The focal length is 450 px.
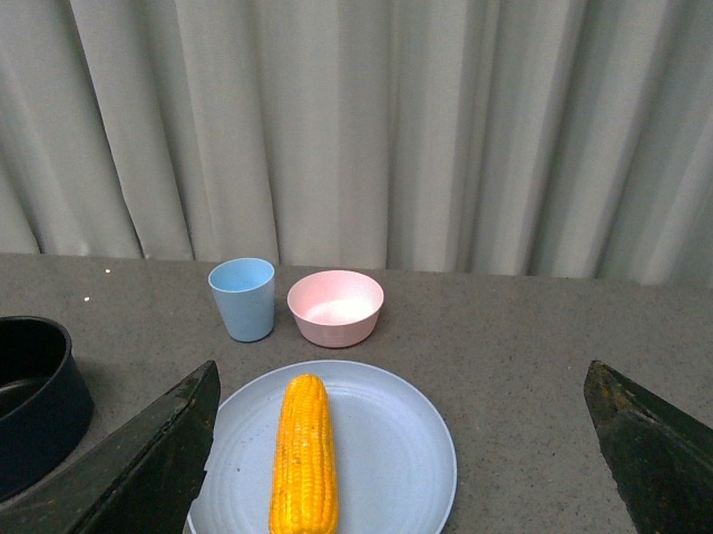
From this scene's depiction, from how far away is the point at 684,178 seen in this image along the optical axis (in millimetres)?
571

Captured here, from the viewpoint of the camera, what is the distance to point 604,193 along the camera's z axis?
0.610 meters

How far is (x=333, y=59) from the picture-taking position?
53.8 centimetres

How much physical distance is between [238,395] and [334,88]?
1.257ft

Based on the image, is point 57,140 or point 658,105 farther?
point 57,140

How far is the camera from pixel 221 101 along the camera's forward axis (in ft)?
1.865

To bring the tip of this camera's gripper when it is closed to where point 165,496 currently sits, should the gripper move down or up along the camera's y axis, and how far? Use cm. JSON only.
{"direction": "down", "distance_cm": 1.7}

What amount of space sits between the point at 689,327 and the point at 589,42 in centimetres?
38.2

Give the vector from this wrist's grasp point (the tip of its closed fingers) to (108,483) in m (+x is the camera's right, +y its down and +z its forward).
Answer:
(-0.044, 0.008, -0.037)

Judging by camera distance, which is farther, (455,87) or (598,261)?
(598,261)

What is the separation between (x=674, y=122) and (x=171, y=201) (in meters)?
0.706

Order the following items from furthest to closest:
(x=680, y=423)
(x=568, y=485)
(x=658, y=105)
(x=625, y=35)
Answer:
(x=658, y=105) > (x=625, y=35) > (x=568, y=485) > (x=680, y=423)

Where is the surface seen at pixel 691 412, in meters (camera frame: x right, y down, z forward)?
(0.337, 0.141, 0.443)

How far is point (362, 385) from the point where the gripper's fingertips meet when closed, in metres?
0.368

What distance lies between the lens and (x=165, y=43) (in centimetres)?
56.9

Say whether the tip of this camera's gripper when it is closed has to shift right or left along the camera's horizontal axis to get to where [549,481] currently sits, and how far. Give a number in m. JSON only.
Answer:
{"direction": "right", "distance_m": 0.158}

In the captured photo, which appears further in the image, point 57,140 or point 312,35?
point 57,140

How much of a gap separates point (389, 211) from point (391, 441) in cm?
36.5

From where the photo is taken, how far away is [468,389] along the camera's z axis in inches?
18.59

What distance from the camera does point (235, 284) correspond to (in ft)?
1.807

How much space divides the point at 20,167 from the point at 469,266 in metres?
0.722

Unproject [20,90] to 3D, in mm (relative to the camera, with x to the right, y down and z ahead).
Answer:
(-447, -242, 584)

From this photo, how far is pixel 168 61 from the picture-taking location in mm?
579

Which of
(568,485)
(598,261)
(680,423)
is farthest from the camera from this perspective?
(598,261)

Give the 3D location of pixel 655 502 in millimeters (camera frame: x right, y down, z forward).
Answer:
(53, 41, 79)

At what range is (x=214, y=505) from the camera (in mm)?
349

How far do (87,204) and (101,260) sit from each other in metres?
0.099
